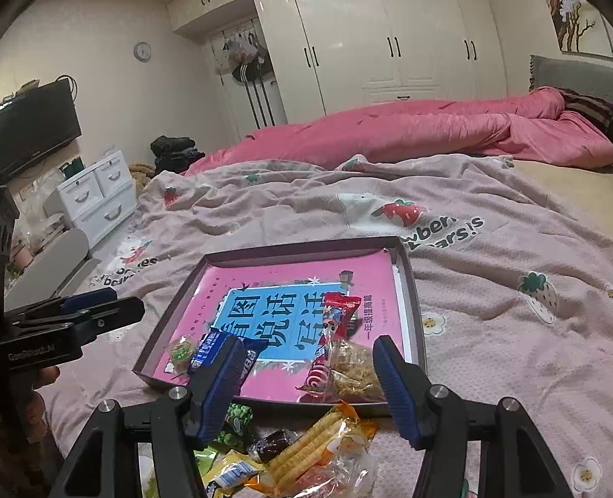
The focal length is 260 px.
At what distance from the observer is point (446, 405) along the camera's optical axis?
6.1 cm

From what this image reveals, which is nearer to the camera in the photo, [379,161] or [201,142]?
[379,161]

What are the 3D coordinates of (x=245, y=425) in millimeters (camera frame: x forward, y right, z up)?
(172, -51, -143)

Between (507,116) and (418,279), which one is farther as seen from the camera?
(507,116)

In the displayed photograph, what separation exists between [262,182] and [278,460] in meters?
0.593

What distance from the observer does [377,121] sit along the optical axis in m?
0.750

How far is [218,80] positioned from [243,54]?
0.499 metres

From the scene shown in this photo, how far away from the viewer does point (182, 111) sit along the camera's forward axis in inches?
89.28

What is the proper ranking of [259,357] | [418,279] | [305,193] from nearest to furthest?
[259,357]
[418,279]
[305,193]

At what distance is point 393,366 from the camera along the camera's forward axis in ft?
0.286

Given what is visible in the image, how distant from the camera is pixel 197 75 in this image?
7.989 ft

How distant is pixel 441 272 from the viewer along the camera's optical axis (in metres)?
0.283

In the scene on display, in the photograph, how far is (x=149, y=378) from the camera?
0.701 ft

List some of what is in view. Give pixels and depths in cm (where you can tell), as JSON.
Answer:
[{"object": "red wrapper", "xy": [335, 316], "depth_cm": 23.8}, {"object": "blue packet", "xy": [212, 350]}, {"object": "small dark sweet", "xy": [271, 443], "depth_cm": 15.8}, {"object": "brittle bag", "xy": [352, 375], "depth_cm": 17.8}, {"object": "green pouch", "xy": [235, 422], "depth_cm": 17.2}, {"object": "blanket", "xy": [504, 337], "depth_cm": 19.3}]

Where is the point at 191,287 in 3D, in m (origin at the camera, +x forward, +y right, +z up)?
(0.357, -0.171, -0.055)

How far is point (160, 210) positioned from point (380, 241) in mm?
642

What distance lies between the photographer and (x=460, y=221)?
0.318m

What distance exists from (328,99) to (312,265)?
8.008ft
